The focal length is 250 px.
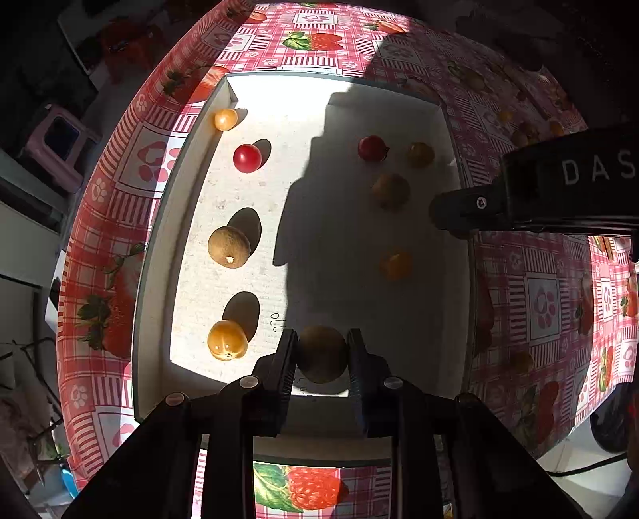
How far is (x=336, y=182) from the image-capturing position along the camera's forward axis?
0.584 ft

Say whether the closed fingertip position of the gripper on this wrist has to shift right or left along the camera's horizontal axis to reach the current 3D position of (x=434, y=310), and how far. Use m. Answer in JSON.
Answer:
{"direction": "right", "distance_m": 0.082}

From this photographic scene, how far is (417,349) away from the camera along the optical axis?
0.16 meters

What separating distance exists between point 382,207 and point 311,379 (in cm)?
12.9

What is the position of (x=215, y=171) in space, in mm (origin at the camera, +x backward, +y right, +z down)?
(-174, -86, -81)

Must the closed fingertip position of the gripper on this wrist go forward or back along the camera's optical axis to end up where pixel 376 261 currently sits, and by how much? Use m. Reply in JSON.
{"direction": "forward", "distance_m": 0.037}

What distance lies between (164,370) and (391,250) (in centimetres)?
18.5

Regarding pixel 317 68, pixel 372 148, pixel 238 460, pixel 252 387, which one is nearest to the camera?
pixel 238 460

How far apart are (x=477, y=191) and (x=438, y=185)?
0.11 meters

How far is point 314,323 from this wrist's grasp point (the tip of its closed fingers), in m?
0.03

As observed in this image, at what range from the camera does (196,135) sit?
152 millimetres

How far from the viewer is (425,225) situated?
0.579 feet

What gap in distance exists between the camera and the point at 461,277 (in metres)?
0.15

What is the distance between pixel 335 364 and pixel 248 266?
0.09 m

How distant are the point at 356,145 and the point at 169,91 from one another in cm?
20.6

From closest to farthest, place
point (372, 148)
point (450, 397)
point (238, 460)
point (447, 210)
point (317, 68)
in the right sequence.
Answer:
point (238, 460), point (447, 210), point (450, 397), point (372, 148), point (317, 68)

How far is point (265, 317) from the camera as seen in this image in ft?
0.51

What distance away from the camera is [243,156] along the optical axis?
0.513 feet

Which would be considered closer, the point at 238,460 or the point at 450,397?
the point at 238,460

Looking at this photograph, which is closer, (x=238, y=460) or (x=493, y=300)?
(x=238, y=460)

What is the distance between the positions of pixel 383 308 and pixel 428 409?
0.318 feet

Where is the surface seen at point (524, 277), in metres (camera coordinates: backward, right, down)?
(-0.181, 0.197, 0.005)

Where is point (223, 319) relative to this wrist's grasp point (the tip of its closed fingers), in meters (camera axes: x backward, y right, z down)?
(-0.021, -0.065, -0.004)

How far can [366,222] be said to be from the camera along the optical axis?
0.567 feet

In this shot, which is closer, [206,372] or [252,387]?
[252,387]

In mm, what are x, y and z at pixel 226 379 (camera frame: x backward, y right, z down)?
(-143, -63, 71)

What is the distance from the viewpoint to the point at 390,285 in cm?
16.5
